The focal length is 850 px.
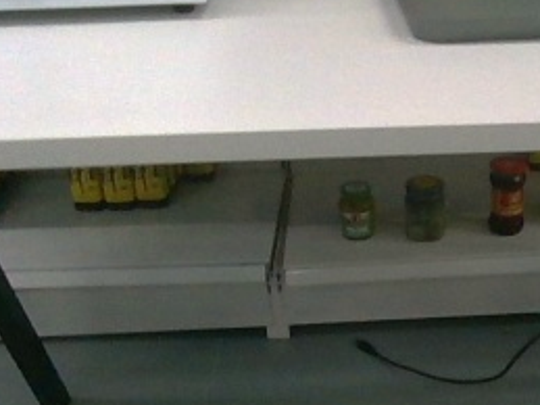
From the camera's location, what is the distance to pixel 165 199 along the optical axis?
1713 mm

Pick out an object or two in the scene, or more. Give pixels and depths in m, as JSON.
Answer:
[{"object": "checkout", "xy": [351, 72], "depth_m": 0.619}]

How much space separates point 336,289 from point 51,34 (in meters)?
0.871

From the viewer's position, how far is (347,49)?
0.668 meters

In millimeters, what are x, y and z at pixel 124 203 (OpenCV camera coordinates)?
(-279, 4, 1717)

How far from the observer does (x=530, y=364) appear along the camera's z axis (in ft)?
4.708

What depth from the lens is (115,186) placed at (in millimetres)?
1680

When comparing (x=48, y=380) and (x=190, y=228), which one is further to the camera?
(x=190, y=228)

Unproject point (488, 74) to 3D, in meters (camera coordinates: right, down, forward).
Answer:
(0.158, -0.093, 0.601)

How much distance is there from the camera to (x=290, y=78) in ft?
2.017

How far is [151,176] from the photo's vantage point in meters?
1.655

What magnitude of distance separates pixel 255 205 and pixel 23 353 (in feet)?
1.765

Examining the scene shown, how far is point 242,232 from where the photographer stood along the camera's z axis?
1.591 metres

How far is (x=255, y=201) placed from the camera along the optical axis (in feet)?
5.583

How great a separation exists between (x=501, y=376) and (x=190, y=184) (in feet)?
2.445

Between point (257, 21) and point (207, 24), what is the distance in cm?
4.2
